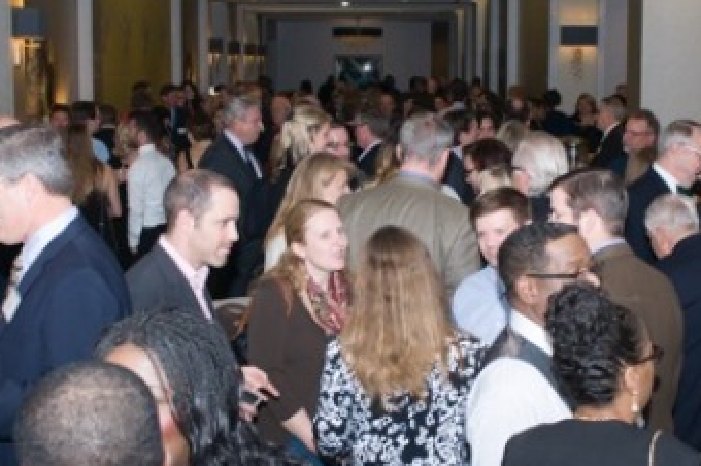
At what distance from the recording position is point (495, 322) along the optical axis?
4.39m

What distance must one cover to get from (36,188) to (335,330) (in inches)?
45.0

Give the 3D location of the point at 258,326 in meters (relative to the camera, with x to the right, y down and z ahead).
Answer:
(-0.27, 0.28, 4.30)

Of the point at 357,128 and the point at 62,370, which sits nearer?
the point at 62,370

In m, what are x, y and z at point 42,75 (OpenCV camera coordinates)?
(-3.06, -1.57, 14.58)

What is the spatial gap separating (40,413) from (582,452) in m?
1.24

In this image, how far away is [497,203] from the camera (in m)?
4.66

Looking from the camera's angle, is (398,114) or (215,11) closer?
(398,114)

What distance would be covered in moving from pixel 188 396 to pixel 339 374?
139cm

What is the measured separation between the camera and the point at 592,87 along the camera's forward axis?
19046mm

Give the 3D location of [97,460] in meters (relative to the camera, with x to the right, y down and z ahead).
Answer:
(-0.29, 0.26, 1.69)

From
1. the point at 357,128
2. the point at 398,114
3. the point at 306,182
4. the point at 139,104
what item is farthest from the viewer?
the point at 398,114

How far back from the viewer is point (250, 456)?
7.07 feet

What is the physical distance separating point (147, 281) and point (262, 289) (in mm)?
357

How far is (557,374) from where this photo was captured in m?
2.75

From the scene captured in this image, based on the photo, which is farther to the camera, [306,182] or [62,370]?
[306,182]

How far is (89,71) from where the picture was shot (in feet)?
55.5

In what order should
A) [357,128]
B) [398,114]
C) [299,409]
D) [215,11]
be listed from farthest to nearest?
[215,11]
[398,114]
[357,128]
[299,409]

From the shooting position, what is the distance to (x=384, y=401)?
3415mm

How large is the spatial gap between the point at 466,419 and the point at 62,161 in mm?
1209

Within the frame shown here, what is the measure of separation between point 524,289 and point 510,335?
13 cm

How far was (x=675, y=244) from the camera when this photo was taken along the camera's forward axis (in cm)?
489

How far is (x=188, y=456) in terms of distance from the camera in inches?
82.4
